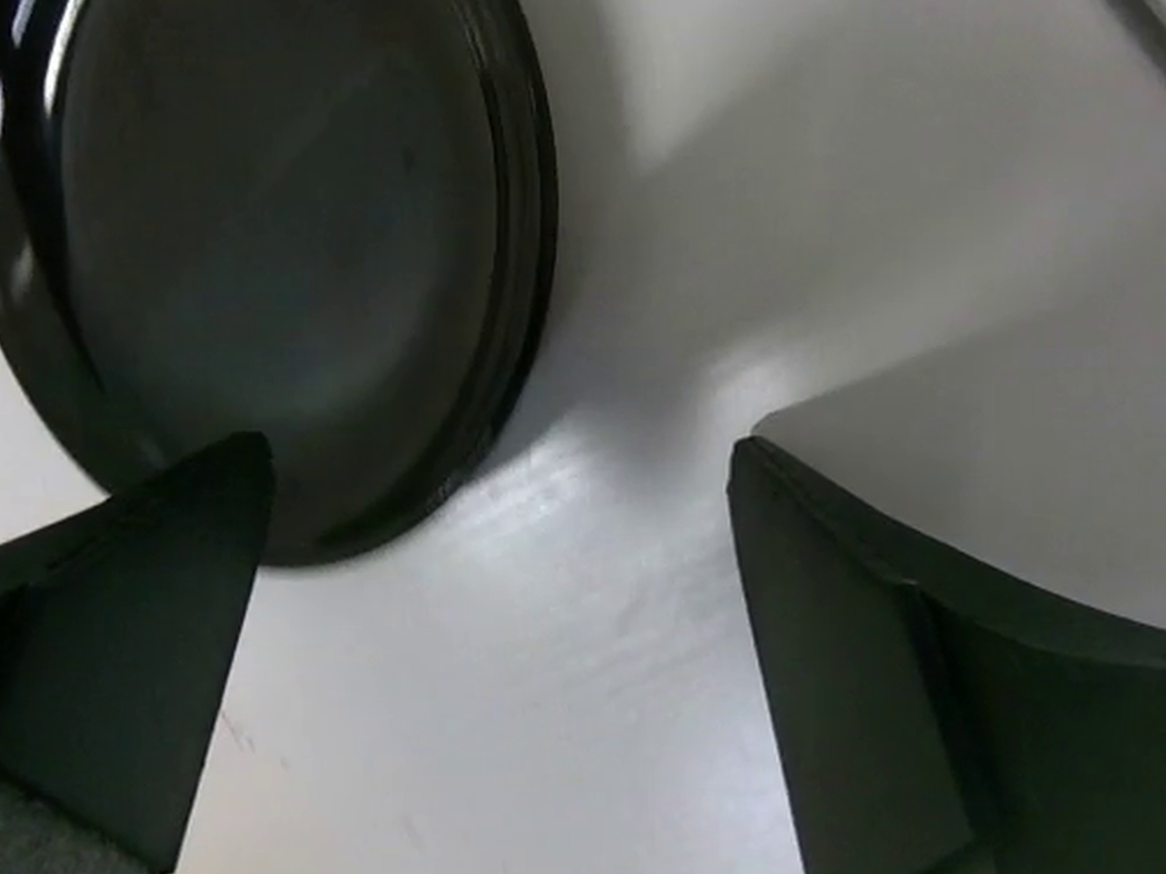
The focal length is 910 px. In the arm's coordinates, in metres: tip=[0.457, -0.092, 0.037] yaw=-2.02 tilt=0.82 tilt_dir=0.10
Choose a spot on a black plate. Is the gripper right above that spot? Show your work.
Black plate: pixel (251, 140)
Where the gripper would land: (550, 429)
Error right in the picture ≈ -0.058 m
Error up in the picture ≈ 0.052 m
Picture right, in the arm's axes = (cos(yaw), sin(yaw)) = (cos(-2.02), sin(-2.02)) = (-0.434, -0.901)
Picture up, in the arm's axes = (-sin(yaw), cos(yaw)) = (0.901, -0.434)
Move = error right · picture right + error up · picture up = -0.058 · (-0.434, -0.901) + 0.052 · (0.901, -0.434) = (0.072, 0.030) m
New position = tip + move = (0.457, -0.092) + (0.072, 0.030) = (0.529, -0.062) m
Length of the move = √(0.072² + 0.030²) = 0.078 m
Lined up (within 0.02 m)? 0.078 ≥ 0.02, so no
